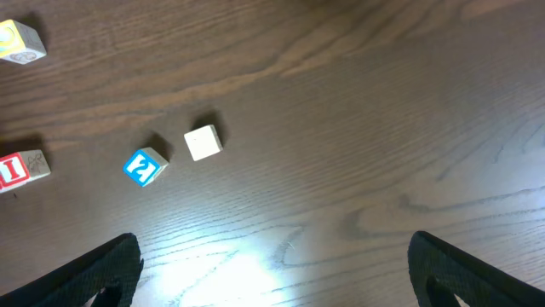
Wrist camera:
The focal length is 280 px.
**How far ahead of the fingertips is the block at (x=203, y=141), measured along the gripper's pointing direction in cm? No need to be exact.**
Approximately 20 cm.

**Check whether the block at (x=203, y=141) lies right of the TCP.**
Nope.

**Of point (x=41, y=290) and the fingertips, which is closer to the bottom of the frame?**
Point (x=41, y=290).

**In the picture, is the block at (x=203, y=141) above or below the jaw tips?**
Above.

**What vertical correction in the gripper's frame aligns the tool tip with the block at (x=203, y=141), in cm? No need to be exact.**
Down by 4 cm.

